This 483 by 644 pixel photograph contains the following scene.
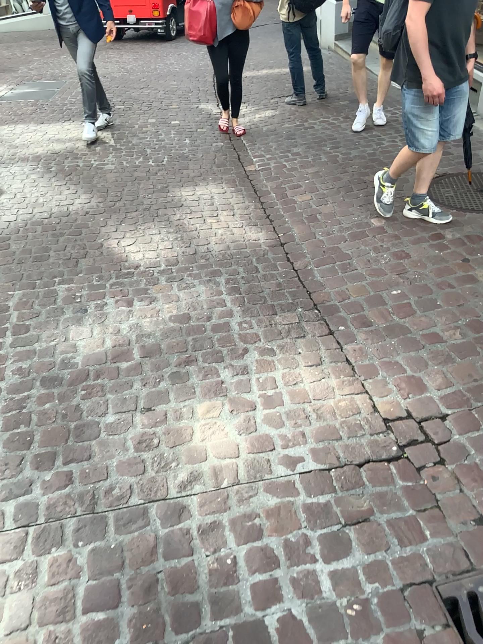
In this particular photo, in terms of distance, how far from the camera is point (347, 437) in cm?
187

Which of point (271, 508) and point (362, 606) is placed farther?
point (271, 508)

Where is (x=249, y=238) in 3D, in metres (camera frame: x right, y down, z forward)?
(0.05, -0.45, 3.18)

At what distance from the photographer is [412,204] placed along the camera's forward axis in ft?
10.8

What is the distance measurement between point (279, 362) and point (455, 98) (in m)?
1.70

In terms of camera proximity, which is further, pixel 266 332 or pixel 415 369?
pixel 266 332

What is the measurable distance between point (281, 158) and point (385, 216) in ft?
4.66

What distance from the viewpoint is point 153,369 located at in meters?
2.20

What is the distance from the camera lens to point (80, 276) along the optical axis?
2846mm

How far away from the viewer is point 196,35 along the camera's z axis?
450cm

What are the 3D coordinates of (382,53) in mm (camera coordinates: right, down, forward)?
(732, -1351, 2758)

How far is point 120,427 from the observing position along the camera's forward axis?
193 cm

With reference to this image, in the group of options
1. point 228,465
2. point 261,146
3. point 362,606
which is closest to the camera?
point 362,606

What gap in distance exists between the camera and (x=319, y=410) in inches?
78.3

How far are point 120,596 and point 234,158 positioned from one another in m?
3.65

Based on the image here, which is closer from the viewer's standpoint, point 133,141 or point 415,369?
point 415,369

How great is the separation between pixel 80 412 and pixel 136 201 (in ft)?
6.73

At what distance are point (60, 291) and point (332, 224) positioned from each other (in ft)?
5.33

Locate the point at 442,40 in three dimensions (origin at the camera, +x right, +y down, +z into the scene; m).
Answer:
(0.97, -1.32, 2.57)

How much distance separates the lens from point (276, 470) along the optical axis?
1.76 metres

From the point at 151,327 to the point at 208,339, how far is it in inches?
11.4

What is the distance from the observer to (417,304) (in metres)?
2.47

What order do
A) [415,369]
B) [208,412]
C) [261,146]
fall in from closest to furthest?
[208,412] → [415,369] → [261,146]
